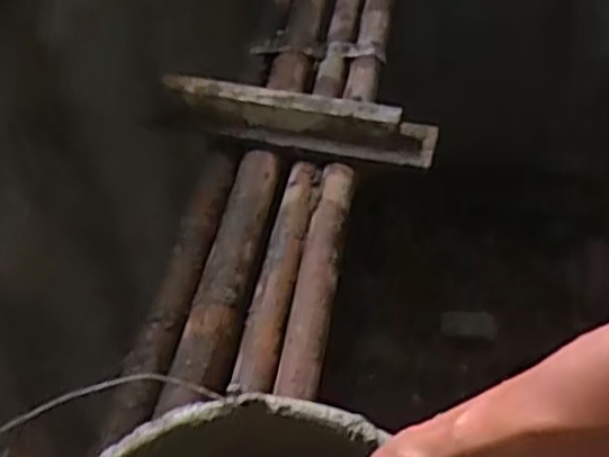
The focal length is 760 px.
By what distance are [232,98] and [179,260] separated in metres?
0.27

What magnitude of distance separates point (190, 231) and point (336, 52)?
45.3cm

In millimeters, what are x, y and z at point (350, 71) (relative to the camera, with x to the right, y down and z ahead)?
(78, -267, 1280)

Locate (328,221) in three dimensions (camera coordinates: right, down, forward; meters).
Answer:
(0.033, -0.010, 1.046)

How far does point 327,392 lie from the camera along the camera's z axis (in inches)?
96.09

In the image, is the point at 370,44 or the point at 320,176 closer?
the point at 320,176

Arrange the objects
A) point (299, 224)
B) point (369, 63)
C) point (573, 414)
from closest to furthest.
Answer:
point (573, 414) → point (299, 224) → point (369, 63)

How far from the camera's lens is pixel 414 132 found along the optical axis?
1.11 meters

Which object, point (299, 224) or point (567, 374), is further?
point (299, 224)

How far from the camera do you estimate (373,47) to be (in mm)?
1287

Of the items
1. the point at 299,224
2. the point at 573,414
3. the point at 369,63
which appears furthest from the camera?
the point at 369,63

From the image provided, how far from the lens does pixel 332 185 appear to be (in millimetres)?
1095

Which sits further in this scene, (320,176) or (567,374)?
(320,176)

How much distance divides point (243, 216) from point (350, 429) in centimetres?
55.0

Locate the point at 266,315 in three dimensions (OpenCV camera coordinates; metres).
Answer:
(-0.048, 0.109, 0.945)

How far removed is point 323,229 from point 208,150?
0.808 ft

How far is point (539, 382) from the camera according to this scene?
0.38 metres

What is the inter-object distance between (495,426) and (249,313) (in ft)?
2.00

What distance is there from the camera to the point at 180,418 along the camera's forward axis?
58.7 centimetres

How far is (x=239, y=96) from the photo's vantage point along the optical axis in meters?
1.13

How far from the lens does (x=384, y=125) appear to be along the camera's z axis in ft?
3.53

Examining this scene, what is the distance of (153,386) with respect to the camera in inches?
36.29

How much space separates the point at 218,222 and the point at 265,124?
0.17m
